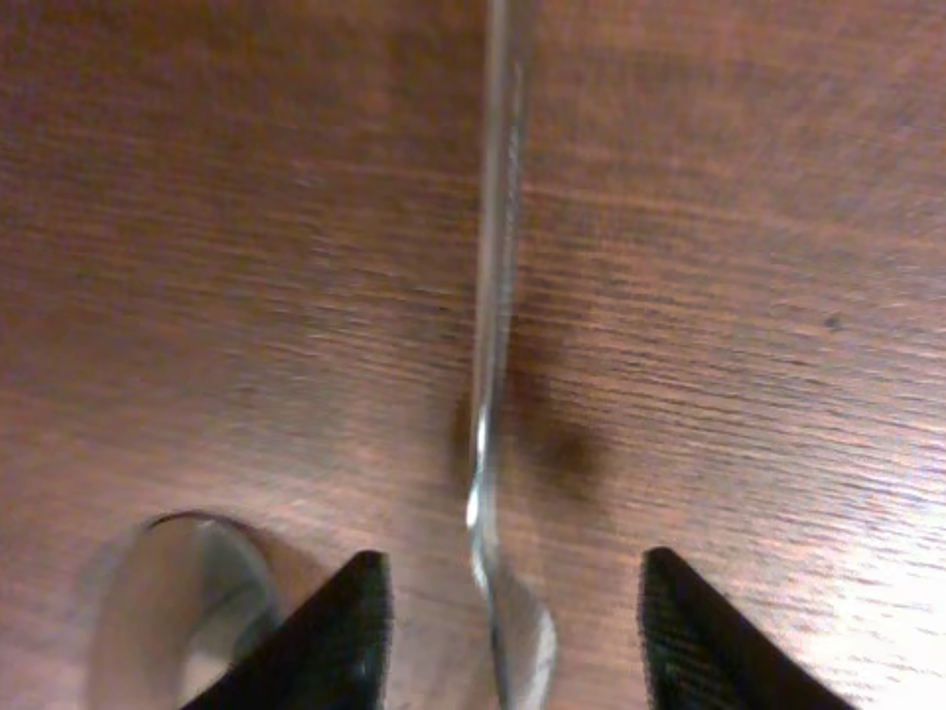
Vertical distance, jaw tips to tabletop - 1.8 centimetres.
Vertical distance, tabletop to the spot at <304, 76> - 0.0 centimetres.
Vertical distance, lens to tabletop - 10.0 centimetres.
